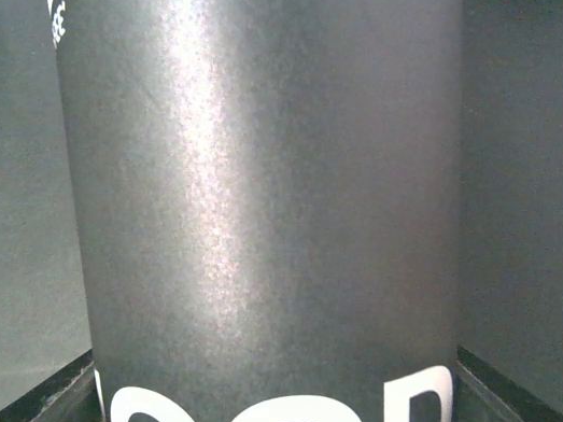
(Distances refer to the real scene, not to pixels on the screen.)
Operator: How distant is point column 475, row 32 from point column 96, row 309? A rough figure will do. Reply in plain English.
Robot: Just about 22cm.
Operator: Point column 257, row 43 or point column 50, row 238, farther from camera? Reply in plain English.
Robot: Point column 50, row 238 is deeper.
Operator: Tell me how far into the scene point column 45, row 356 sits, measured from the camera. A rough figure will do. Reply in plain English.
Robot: 17cm, roughly.
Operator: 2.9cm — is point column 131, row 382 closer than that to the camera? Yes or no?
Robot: No.
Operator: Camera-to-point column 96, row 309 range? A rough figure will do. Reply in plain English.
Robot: Around 7cm.
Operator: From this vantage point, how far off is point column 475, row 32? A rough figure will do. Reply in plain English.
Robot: Somewhere near 21cm.
